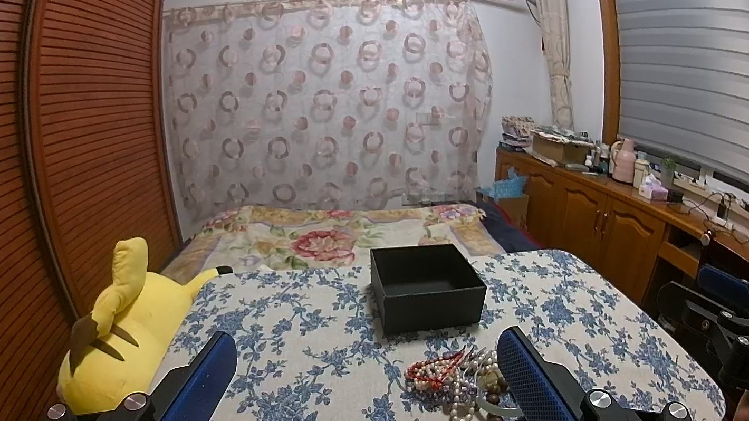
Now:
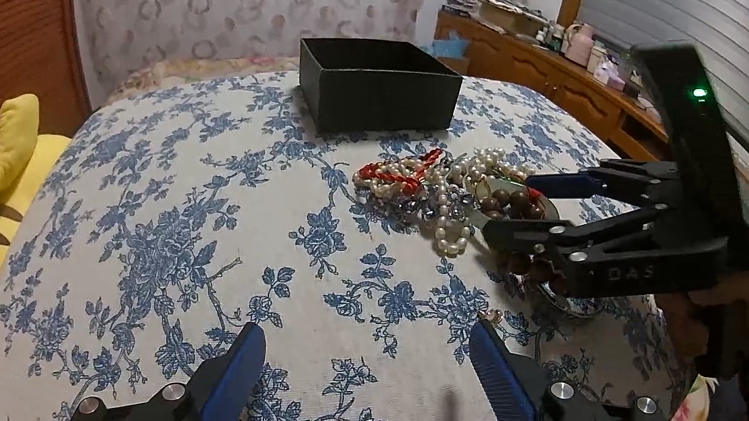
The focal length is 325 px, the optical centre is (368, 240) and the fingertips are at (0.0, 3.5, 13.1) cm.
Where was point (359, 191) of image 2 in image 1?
[407, 383]
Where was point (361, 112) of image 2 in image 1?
[413, 320]
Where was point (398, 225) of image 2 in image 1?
[429, 406]
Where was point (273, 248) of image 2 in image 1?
[352, 418]
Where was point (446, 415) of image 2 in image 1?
out of view
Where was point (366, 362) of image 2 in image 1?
out of view
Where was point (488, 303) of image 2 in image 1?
out of view
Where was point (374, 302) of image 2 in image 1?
out of view
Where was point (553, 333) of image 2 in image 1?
out of view
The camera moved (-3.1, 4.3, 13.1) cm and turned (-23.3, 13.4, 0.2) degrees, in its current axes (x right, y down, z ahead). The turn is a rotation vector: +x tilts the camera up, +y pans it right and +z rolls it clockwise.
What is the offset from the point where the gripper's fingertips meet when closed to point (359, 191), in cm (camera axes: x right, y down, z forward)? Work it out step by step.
Same point in image 1: (407, 383)
Lens distortion: too large to triangulate
Depth ~ 21.4 cm
Right of the camera = (x - centre x) * depth / focal length = (359 - 368) * 21.4 / 325 = -0.6 cm
Down from the camera = (y - centre y) * depth / focal length = (191 - 240) * 21.4 / 325 = -3.2 cm
Offset = (right, down, depth) - fingertips = (-0.6, -3.2, 21.4) - (0.0, 3.5, 13.1) = (-0.6, -6.7, 8.3) cm
If I closed now, would that point be between the fingertips? no
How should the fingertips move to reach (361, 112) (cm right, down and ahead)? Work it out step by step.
Same point in image 1: (413, 320)
Lens distortion: too large to triangulate
Depth ~ 25.7 cm
Right of the camera ~ -0.5 cm
Down from the camera ~ -10.8 cm
Offset = (right, down, depth) - fingertips = (-0.5, -10.8, 25.7) - (0.0, 3.5, 13.1) = (-0.5, -14.3, 12.6) cm
If I closed now, would that point be between the fingertips? no
